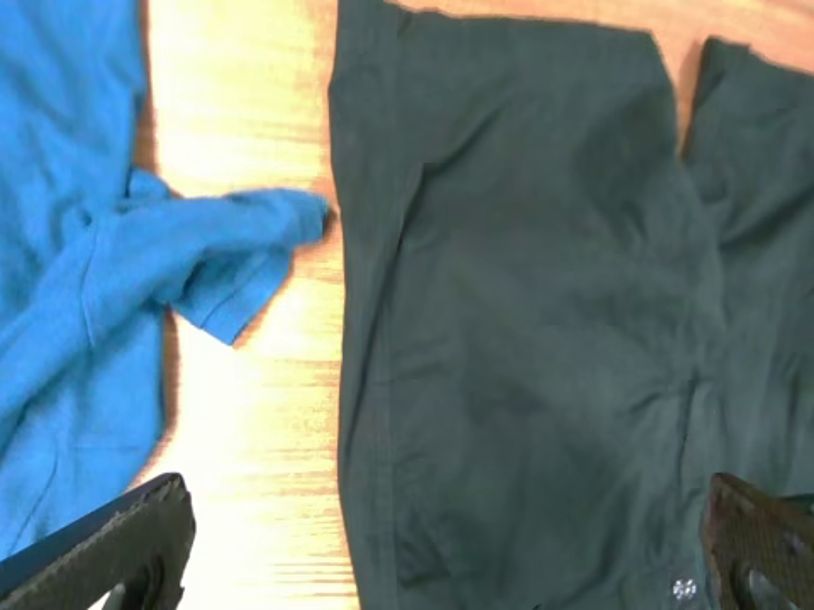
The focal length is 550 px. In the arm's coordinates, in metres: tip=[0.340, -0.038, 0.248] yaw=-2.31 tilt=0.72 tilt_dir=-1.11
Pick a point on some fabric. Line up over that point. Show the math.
Fabric: at (630, 307)
Where the gripper would land: (321, 440)
Offset right in the picture ≈ 0.227 m
Offset up in the picture ≈ 0.100 m
Picture right, in the arm's axes = (cos(yaw), sin(yaw)) = (cos(-2.31), sin(-2.31)) = (-0.674, -0.739)
Picture up, in the arm's axes = (-sin(yaw), cos(yaw)) = (0.739, -0.674)
Move = offset right × picture right + offset up × picture up = 0.227 × (-0.674, -0.739) + 0.100 × (0.739, -0.674) = (-0.079, -0.235) m
Target = tip + move = (0.340, -0.038) + (-0.079, -0.235) = (0.261, -0.273) m
Length of the move = √((-0.079)² + (-0.235)²) = 0.248 m
Already lined up (within 0.02 m)? 0.248 ≥ 0.02, so no
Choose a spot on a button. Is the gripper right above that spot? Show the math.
Button: at (682, 585)
Where the gripper would land: (321, 440)
Offset right in the picture ≈ 0.263 m
Offset up in the picture ≈ -0.103 m
Picture right, in the arm's axes = (cos(yaw), sin(yaw)) = (cos(-2.31), sin(-2.31)) = (-0.674, -0.739)
Picture up, in the arm's axes = (-sin(yaw), cos(yaw)) = (0.739, -0.674)
Move = offset right × picture right + offset up × picture up = 0.263 × (-0.674, -0.739) + (-0.103) × (0.739, -0.674) = (-0.253, -0.125) m
Target = tip + move = (0.340, -0.038) + (-0.253, -0.125) = (0.087, -0.163) m
Length of the move = √((-0.253)² + (-0.125)²) = 0.282 m
Lined up (within 0.02 m)? 0.282 ≥ 0.02, so no
